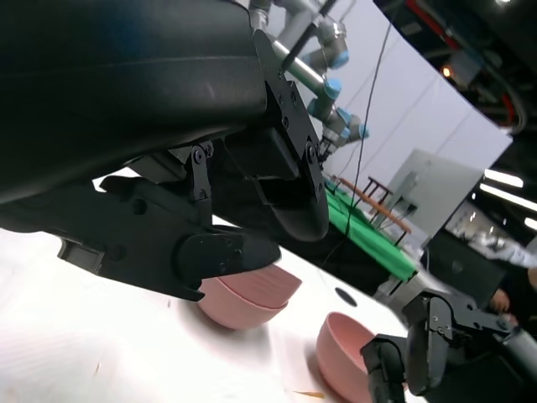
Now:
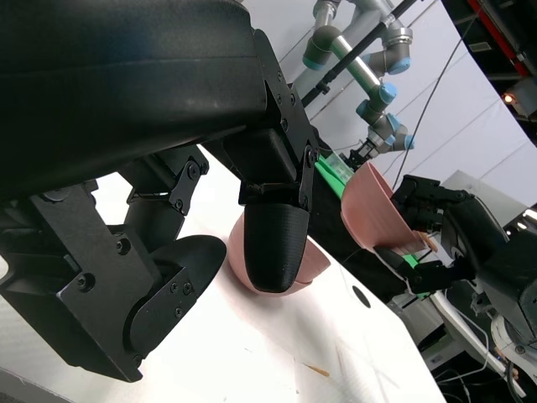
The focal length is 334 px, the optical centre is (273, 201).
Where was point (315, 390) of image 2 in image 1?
out of view
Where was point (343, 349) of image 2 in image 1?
hidden
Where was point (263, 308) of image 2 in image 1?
[243, 342]
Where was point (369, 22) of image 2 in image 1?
[301, 23]
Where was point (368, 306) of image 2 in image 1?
[354, 305]
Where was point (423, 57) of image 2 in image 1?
[360, 48]
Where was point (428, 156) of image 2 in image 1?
[384, 141]
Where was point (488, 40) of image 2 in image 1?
[417, 21]
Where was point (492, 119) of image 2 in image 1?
[436, 95]
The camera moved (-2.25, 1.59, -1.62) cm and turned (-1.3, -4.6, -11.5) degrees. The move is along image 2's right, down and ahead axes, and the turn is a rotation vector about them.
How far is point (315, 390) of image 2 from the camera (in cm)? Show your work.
In image 1: out of view, so can't triangulate
Depth by eye ≈ 34.4 cm
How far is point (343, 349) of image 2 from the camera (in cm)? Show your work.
In image 1: hidden, so can't triangulate
Depth by eye ≈ 46.8 cm
